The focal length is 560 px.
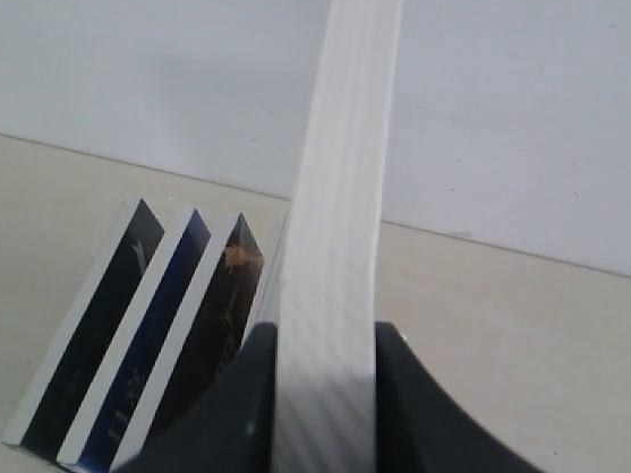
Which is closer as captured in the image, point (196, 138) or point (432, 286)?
point (432, 286)

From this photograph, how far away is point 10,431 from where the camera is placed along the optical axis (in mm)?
256

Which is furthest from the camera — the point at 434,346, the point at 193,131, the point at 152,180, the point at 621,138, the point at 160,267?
the point at 152,180

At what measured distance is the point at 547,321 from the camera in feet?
1.565

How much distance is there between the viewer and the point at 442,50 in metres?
0.380

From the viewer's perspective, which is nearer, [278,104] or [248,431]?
[248,431]

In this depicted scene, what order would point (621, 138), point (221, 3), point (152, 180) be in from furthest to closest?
point (152, 180), point (221, 3), point (621, 138)

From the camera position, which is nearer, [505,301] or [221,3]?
[221,3]

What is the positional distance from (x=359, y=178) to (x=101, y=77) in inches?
20.64

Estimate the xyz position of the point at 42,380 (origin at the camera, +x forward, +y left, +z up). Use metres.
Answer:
(0.269, 0.128, -0.067)

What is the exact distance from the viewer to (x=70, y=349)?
0.921 feet

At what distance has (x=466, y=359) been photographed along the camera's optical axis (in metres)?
0.468

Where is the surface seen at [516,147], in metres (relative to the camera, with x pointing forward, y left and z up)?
(0.425, -0.154, 0.068)

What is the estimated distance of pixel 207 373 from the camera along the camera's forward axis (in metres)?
0.295

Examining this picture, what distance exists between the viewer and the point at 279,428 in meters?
0.083

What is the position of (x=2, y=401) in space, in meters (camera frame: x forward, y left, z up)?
(0.504, 0.273, -0.144)

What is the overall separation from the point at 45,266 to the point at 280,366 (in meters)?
0.566

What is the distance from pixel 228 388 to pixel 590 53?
344 mm

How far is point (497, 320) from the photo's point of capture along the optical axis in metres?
0.485

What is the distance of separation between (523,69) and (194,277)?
25.3 cm

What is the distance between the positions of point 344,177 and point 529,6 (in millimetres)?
294

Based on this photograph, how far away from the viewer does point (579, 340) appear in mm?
464

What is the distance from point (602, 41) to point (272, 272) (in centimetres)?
24.3
